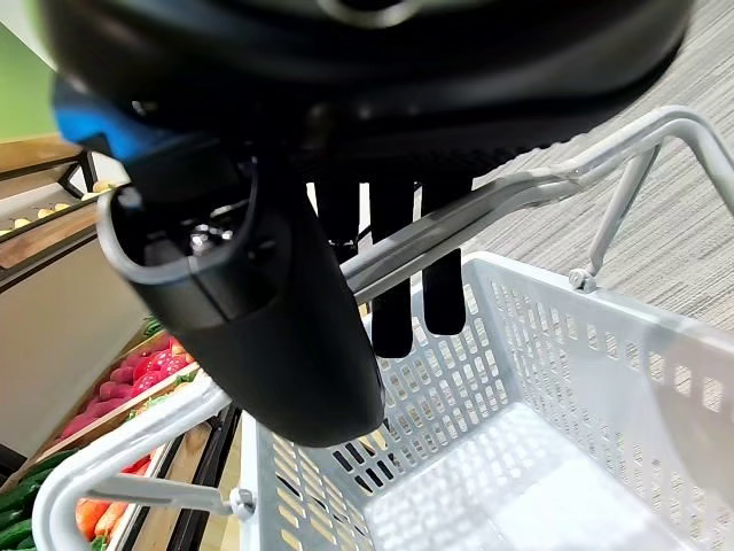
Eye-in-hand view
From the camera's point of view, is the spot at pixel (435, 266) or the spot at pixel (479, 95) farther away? spot at pixel (435, 266)
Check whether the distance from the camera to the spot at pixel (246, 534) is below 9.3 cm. no
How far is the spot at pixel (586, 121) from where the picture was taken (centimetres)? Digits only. 6.1
